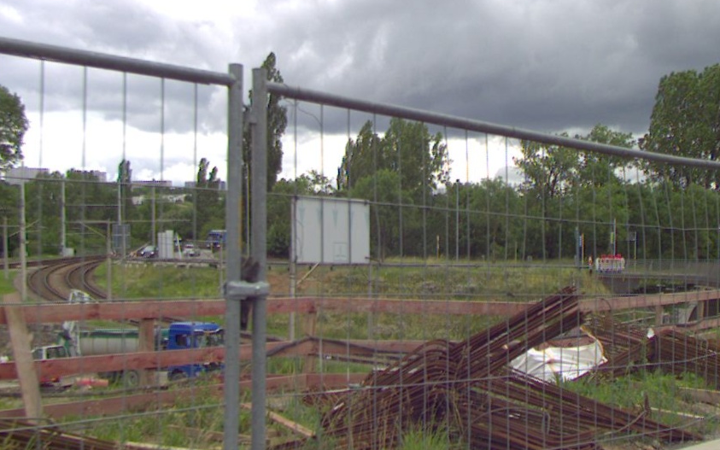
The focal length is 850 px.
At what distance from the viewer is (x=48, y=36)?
6.85ft

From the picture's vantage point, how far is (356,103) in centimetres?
278

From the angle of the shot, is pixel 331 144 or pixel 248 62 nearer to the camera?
pixel 248 62

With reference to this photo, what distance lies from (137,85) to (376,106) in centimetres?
81

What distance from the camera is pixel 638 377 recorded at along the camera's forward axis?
9.59m

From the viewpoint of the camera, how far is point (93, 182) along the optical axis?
2212 millimetres

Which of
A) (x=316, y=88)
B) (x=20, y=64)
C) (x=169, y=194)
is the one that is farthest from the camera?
(x=316, y=88)

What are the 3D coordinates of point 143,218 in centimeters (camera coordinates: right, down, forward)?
(-56, -2, 223)

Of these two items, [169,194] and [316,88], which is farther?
[316,88]

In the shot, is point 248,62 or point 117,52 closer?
point 117,52

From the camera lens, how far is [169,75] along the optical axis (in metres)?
2.34

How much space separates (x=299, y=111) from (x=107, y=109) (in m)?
0.66

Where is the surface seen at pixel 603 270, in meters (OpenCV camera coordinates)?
(17.75, 3.19, 61.23)

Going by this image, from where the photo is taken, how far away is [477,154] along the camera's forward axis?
3.07 m

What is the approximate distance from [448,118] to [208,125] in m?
0.95

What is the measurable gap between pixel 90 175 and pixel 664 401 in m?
7.29

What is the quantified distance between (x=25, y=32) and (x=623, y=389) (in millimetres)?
7418

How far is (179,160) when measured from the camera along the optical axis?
91.0 inches

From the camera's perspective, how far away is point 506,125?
318 cm

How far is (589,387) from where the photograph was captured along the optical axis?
8698 millimetres

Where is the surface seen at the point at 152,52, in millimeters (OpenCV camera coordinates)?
(-541, -432, 2244)

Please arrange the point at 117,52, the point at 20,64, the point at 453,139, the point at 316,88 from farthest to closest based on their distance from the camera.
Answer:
the point at 453,139
the point at 316,88
the point at 117,52
the point at 20,64

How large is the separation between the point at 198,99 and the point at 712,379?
28.6 feet
